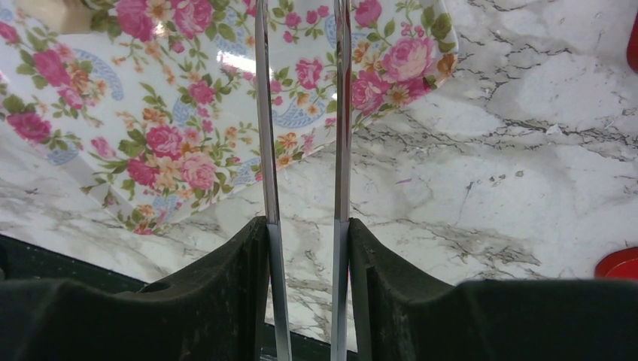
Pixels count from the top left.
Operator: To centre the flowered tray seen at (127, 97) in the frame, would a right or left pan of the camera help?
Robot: Left.
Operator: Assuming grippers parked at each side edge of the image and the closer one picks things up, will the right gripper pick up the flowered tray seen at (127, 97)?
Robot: No.
